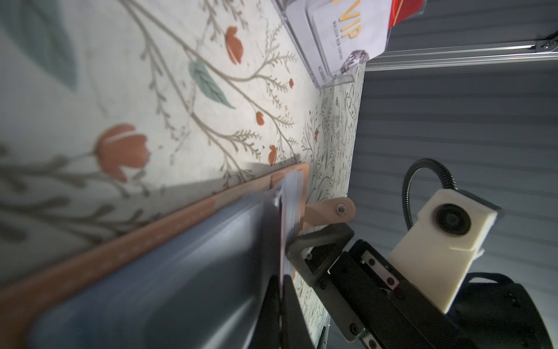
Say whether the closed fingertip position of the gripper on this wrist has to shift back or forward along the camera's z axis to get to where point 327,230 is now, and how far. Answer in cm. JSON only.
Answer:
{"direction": "forward", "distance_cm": 7.4}

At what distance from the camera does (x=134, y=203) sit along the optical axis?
5.0cm

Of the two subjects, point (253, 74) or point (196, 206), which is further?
point (253, 74)

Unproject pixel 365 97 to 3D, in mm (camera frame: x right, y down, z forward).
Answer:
(299, -250, 678)

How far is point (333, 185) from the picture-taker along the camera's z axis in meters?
0.351

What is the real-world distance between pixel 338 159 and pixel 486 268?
0.572 m

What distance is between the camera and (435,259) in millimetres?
151

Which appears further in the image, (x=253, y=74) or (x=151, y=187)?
(x=253, y=74)

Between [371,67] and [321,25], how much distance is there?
676 millimetres

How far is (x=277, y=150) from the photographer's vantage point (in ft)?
0.399

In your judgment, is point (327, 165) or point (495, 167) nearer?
point (327, 165)

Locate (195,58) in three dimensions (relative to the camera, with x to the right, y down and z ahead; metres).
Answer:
(-0.026, -0.033, 0.060)

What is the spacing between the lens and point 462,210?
0.135 metres

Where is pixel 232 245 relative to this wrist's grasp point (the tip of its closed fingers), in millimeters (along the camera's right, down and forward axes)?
(-18, -24, -14)

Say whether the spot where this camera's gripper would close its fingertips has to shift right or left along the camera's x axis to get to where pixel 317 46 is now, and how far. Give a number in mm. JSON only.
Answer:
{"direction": "right", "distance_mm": 26}

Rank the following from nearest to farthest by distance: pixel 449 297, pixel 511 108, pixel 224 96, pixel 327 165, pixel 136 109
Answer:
1. pixel 136 109
2. pixel 224 96
3. pixel 449 297
4. pixel 327 165
5. pixel 511 108

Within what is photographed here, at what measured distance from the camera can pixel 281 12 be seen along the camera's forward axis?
0.329 ft

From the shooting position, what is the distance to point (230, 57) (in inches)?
2.89

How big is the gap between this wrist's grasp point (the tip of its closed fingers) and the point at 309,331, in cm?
31.0

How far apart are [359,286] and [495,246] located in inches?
25.39

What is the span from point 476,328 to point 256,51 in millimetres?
270

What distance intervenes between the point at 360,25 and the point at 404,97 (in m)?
0.637

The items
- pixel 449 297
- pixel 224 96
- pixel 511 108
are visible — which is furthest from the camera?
pixel 511 108

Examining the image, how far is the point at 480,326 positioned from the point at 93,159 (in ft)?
0.927

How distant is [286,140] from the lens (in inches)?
5.17

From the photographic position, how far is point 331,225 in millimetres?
176

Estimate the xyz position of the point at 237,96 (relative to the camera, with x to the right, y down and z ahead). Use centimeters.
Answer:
(-1.7, -3.0, 8.0)
